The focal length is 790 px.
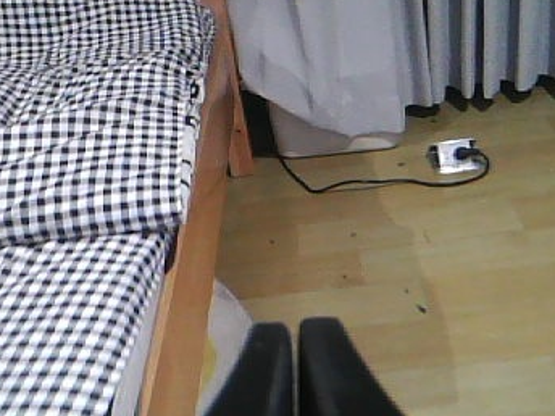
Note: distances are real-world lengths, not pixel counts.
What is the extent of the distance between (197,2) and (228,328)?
0.683m

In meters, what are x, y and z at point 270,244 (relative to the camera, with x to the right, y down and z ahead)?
(-0.015, 0.081, 1.792)

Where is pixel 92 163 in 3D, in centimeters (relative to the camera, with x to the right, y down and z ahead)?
(-23.5, -5.7, 102.9)

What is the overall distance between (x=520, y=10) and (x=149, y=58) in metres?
1.159

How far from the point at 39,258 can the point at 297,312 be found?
70.6cm

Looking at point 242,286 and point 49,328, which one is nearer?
point 49,328

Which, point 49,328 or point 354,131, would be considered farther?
point 354,131

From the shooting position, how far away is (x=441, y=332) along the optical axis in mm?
1479

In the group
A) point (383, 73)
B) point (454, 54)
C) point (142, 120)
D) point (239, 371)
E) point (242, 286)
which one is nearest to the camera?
point (239, 371)

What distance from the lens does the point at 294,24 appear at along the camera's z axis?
189.8 centimetres

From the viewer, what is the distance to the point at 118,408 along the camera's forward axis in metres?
0.802

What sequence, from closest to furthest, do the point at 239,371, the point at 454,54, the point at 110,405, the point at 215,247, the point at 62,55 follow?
the point at 239,371 < the point at 110,405 < the point at 215,247 < the point at 62,55 < the point at 454,54

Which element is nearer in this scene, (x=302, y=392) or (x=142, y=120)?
(x=302, y=392)

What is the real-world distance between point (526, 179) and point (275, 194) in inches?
23.52

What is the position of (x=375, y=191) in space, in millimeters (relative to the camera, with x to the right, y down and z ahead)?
(235, -40, 1921)

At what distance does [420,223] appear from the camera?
5.844 feet

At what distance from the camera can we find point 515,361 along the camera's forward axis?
1.393 metres

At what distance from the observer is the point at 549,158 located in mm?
1935

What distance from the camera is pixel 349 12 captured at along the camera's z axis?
190.5 centimetres

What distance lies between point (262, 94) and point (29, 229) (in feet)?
3.329

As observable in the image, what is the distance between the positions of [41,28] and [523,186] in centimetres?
111.0

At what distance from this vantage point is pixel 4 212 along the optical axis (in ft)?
3.258

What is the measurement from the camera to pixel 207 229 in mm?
1332
